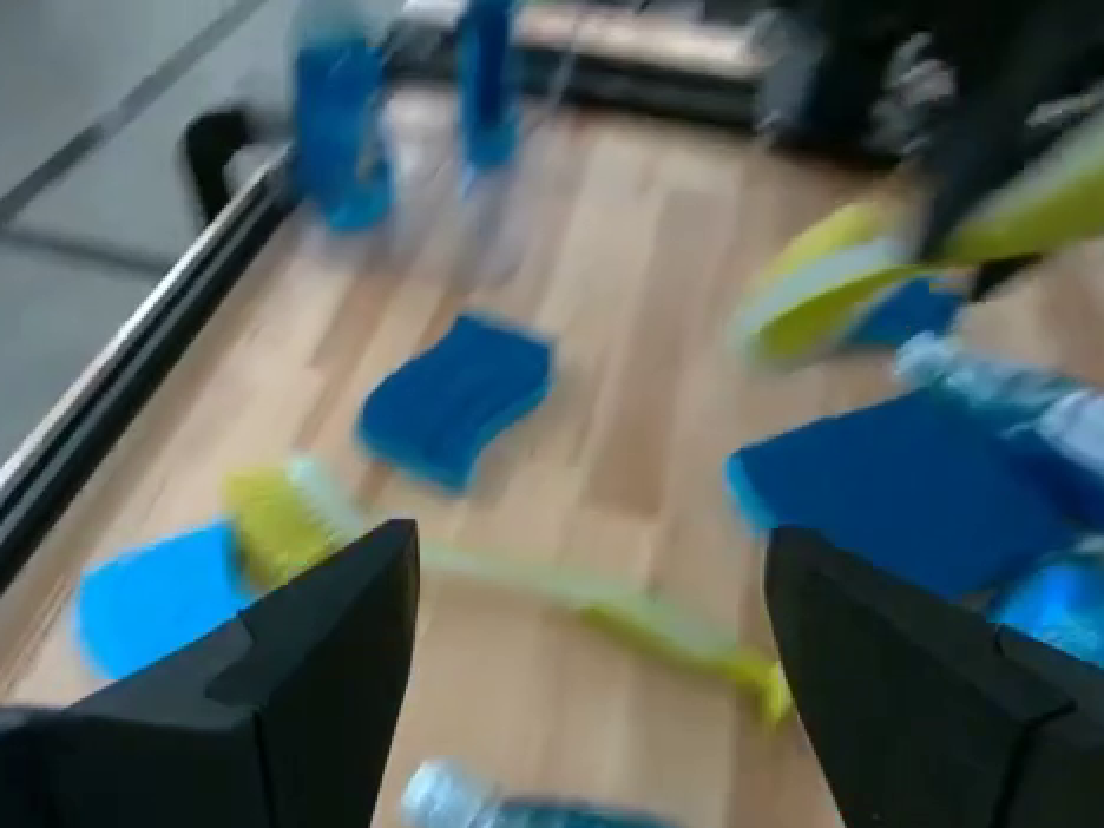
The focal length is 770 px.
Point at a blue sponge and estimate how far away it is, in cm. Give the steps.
Pixel: (468, 388)
Opposite edges: (415, 359), (499, 432)
Apparent span = √((499 − 415)² + (432 − 359)²) = 111 px
Actual span ≈ 6.3 cm
Distance from the camera = focal length × actual span ÷ apparent span = 770 × 6.3 ÷ 111 = 43.7 cm
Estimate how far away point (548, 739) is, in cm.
31.0
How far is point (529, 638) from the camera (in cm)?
33.8
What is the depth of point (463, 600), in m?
0.348
